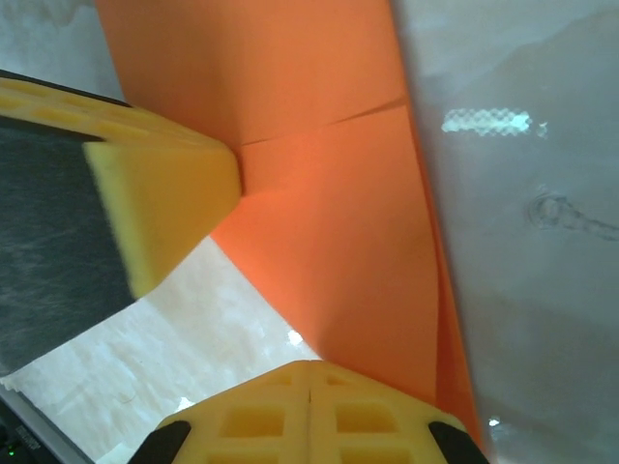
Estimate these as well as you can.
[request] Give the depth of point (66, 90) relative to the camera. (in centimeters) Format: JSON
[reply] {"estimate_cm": 9.8}
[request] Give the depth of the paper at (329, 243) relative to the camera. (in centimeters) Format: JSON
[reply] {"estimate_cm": 9.2}
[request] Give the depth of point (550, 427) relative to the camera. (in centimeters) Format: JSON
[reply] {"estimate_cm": 7.6}
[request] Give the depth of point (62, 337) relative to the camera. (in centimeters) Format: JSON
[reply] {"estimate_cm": 6.9}
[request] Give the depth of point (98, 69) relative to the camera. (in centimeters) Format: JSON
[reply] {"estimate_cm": 13.0}
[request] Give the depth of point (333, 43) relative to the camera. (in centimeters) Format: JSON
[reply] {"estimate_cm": 7.8}
